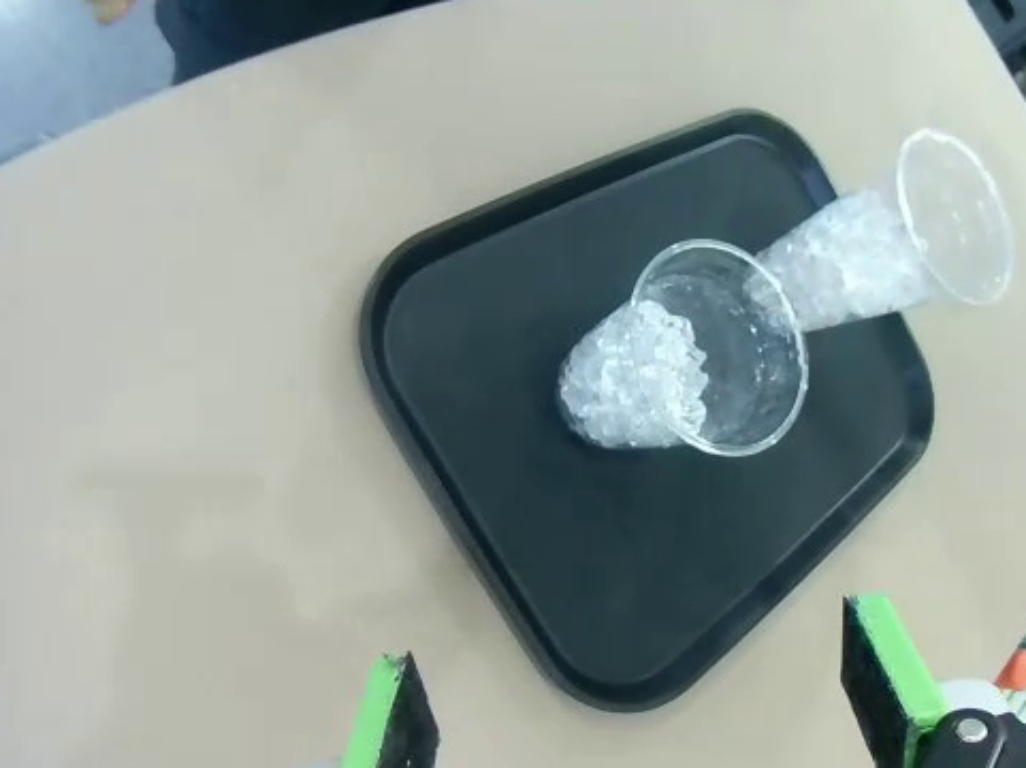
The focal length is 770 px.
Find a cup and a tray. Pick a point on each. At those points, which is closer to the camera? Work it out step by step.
Cup: pixel (698, 365), depth ≈ 37.0 cm
Tray: pixel (628, 562), depth ≈ 41.2 cm
Compare the depths: 37.0 < 41.2
Closer to the camera: cup
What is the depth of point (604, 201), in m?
0.435
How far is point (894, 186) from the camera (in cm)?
35.5
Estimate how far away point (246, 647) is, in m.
0.314
